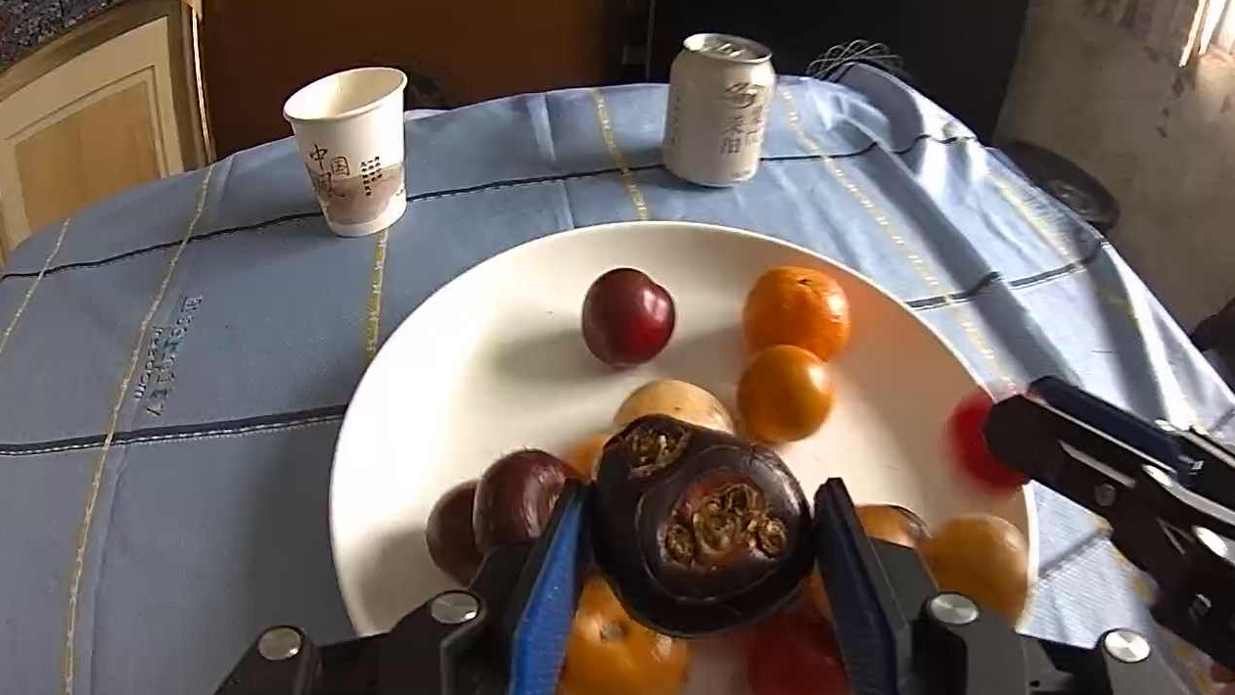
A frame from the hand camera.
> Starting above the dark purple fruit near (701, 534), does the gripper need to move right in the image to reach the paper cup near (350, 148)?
No.
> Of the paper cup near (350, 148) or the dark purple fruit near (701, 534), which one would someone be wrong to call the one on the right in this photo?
The paper cup.
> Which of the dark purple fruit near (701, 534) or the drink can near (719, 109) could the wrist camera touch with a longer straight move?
The drink can.
